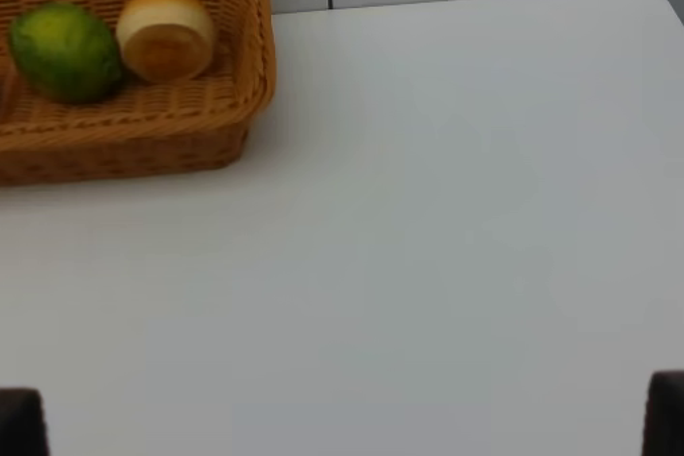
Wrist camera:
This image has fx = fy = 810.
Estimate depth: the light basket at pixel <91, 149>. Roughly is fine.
The light basket at pixel <91, 149> has a depth from the camera of 51 cm.
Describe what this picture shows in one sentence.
A mostly bare white tabletop is seen from above, with part of a brown woven container holding a couple of rounded items in the upper left corner and dark gripper tips at the bottom corners.
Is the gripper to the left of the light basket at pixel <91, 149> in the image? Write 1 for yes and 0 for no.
0
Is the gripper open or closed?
The gripper is open, with its two dark tips spread wide apart.
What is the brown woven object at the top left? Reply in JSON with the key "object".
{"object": "basket"}
